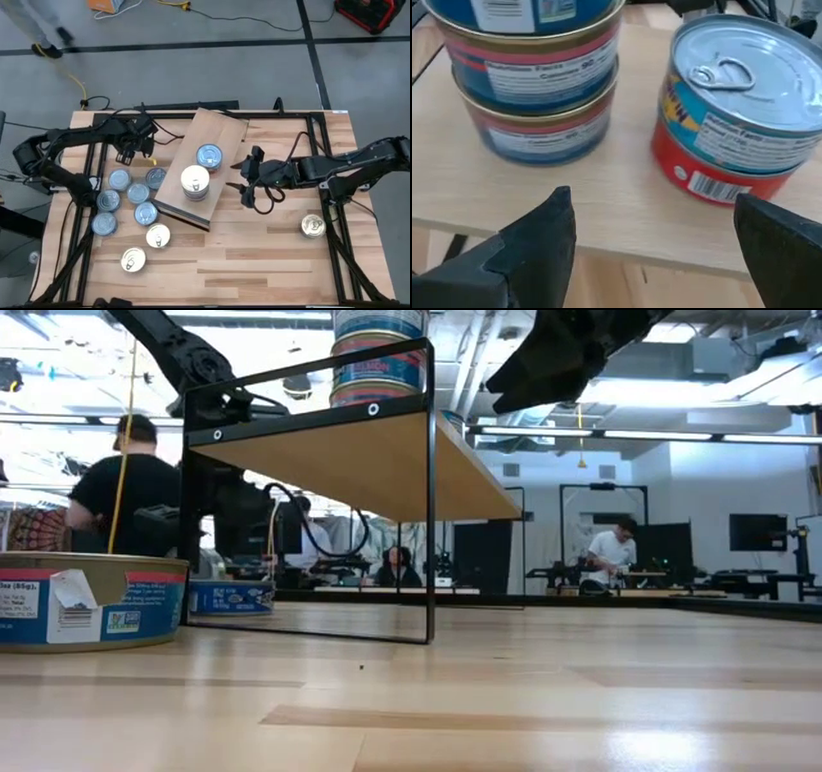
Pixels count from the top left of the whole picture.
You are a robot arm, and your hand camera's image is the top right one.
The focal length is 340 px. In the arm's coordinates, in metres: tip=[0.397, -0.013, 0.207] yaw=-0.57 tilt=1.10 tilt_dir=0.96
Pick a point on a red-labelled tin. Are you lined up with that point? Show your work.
Red-labelled tin: at (704, 179)
Going straight down, the gripper lands at: (638, 275)
Gap right in the image ≈ 0.029 m
Gap up in the image ≈ 0.036 m
Image right, in the arm's axes = (cos(yaw), sin(yaw)) = (cos(-0.57), sin(-0.57)) = (0.842, -0.540)
Image up, in the arm's axes = (-sin(yaw), cos(yaw)) = (0.540, 0.842)
Move = gap right × image right + gap up × image up = 0.029 × (0.842, -0.540) + 0.036 × (0.540, 0.842) = (0.044, 0.015) m
Target = tip + move = (0.397, -0.013) + (0.044, 0.015) = (0.441, 0.002) m
Distance to move = √(0.044² + 0.015²) = 0.046 m
Lined up (within 0.02 m)? 0.046 ≥ 0.02, so no
